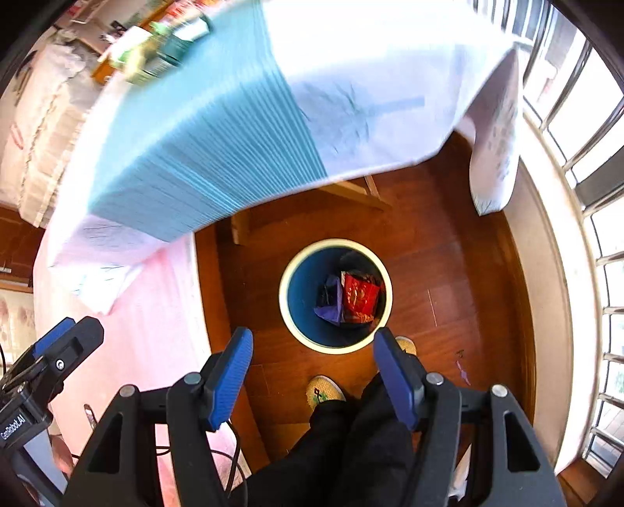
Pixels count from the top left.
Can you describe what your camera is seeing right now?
I see a round bin with wrappers in it on a wooden floor, next to a cloth-covered table, with a person's legs below and curved windows on the right.

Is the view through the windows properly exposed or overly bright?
Overly bright.

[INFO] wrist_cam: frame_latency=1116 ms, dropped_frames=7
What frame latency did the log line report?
The log line reported a frame latency of 1116 ms.

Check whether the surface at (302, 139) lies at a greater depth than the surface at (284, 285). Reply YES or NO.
NO

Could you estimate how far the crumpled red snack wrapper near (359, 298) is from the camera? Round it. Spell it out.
Sixty-four centimetres

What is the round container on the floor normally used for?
It is normally used for holding rubbish.

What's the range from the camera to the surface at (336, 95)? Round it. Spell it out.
Thirteen centimetres

